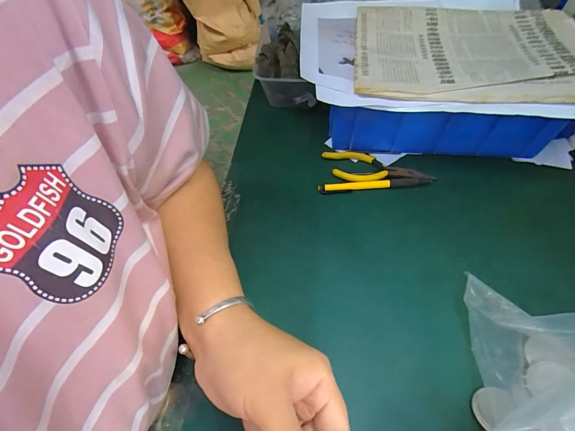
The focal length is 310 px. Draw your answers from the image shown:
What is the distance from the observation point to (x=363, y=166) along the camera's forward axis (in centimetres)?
41.9

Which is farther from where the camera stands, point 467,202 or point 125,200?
point 467,202

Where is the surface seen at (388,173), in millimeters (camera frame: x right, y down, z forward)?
(129, -54, 399)

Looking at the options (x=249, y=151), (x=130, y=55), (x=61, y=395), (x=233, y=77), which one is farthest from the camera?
(x=233, y=77)

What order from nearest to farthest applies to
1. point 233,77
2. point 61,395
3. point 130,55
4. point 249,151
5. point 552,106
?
point 61,395, point 130,55, point 552,106, point 249,151, point 233,77

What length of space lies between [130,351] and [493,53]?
0.484m

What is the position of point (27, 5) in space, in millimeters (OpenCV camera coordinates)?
(-113, -91, 137)

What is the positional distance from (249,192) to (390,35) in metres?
0.281

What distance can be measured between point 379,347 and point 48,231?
0.272 metres

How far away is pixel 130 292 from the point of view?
19.2 centimetres

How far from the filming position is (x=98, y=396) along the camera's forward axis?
0.177m

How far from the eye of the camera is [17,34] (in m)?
0.133

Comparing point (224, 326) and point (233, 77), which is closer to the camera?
point (224, 326)

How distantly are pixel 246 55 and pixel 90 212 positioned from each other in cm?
209.5

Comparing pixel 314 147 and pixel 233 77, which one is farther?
pixel 233 77

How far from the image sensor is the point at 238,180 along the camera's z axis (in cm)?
40.6

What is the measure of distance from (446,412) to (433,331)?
0.065 meters

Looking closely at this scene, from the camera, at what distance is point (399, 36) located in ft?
1.375

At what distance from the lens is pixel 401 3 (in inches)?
17.95

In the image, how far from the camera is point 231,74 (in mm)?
2071

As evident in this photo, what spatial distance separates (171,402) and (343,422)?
0.162 m

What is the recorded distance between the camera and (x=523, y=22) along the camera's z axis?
41.0 cm

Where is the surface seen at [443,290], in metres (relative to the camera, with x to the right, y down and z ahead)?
(0.160, 0.076, 0.322)
